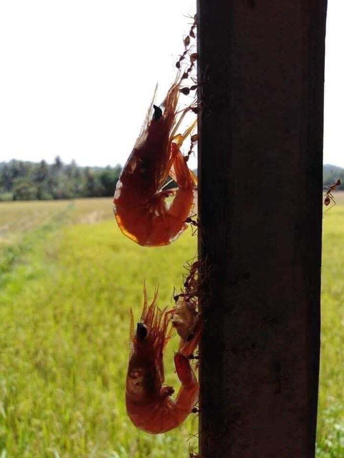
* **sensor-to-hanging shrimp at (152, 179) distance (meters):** 0.23
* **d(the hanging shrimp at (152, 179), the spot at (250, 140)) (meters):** 0.04
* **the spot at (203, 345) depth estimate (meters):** 0.20
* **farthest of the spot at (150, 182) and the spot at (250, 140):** spot at (150, 182)
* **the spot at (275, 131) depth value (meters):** 0.19
